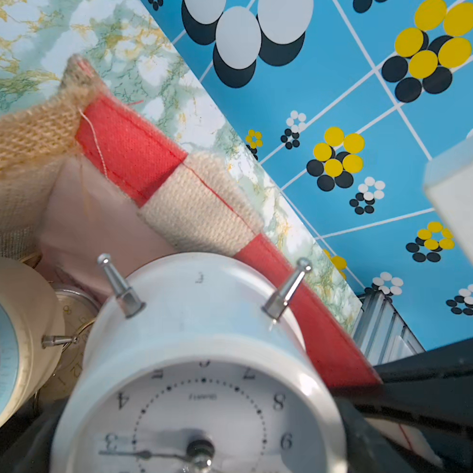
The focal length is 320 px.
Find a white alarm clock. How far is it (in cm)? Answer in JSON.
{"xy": [200, 442], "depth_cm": 9.4}
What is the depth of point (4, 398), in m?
0.15
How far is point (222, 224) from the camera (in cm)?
13.3
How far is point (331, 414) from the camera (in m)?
0.08
